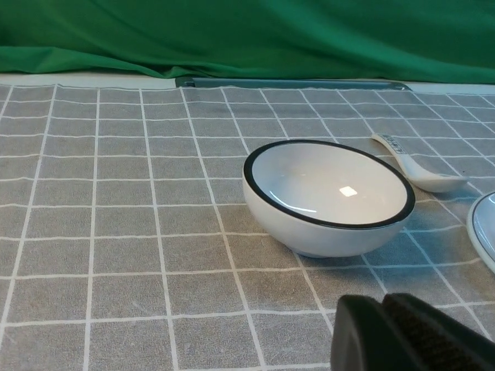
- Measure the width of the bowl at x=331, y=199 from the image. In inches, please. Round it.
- 4 inches
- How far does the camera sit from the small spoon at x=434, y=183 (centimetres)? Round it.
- 42 centimetres
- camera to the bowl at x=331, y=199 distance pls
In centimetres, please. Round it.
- 37 centimetres
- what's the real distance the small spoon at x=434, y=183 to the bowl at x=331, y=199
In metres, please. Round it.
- 0.12 metres
